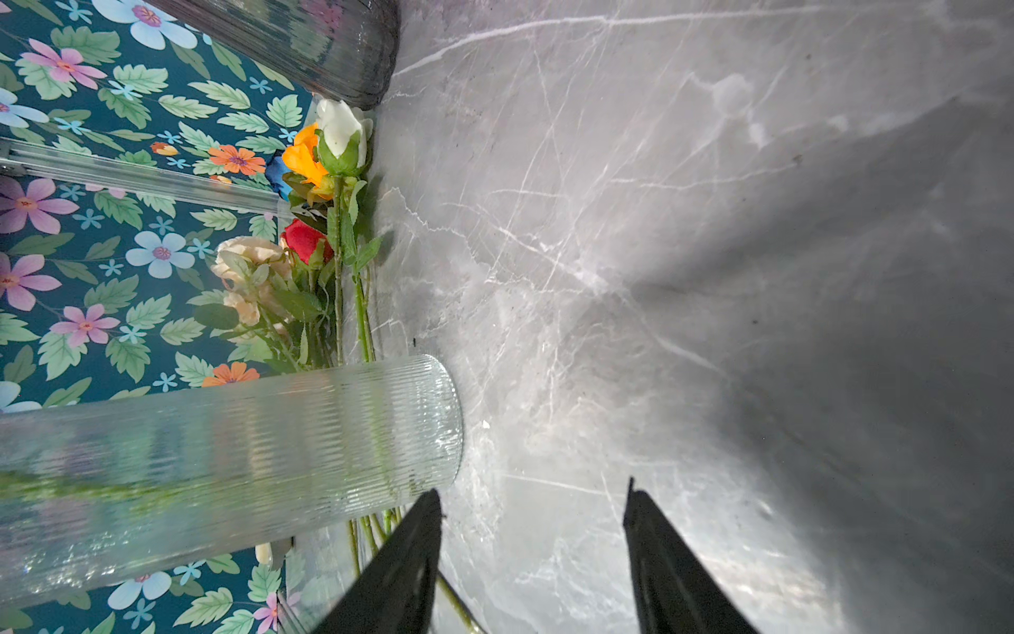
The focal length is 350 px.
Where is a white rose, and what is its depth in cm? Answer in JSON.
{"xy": [339, 120], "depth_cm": 31.6}
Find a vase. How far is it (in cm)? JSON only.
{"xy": [142, 485], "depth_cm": 14.5}
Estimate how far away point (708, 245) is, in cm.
11.5
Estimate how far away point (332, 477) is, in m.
0.18
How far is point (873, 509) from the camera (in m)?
0.09
